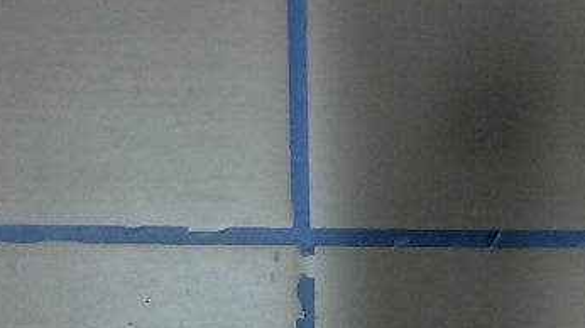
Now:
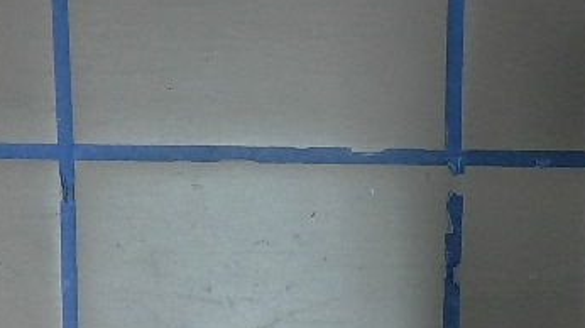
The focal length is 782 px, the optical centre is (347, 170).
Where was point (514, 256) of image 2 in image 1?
out of view
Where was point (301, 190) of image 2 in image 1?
[134, 273]
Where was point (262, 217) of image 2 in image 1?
[92, 303]
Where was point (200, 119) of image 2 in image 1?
[16, 195]
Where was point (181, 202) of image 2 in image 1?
[0, 287]
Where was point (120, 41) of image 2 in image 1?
out of view
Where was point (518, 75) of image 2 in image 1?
[372, 146]
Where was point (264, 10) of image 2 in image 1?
[83, 74]
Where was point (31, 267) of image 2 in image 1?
out of view
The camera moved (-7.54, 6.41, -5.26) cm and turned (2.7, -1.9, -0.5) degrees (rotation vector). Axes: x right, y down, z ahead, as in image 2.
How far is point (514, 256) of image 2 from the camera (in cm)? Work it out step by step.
Same point in image 1: out of view, so can't triangulate
Depth by eye ≈ 48.2 cm
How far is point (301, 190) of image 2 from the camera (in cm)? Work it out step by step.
Same point in image 1: (134, 273)
Lens distortion: small
Without the rotation = (134, 273) rotated by (-2.7, 1.9, 0.5) degrees = (159, 308)
Parallax in x = 159 - 301 = -142 px
Pixels from centre = 159 - 347 = -188 px
Depth = (focal length * move right - pixels from centre * move ahead) / parallax = (782 * (-7.54) - (-188) * (-5.26)) / (-142) = (-5896.28 - 988.88) / (-142) = -6885.16 / (-142) = 48.5 cm
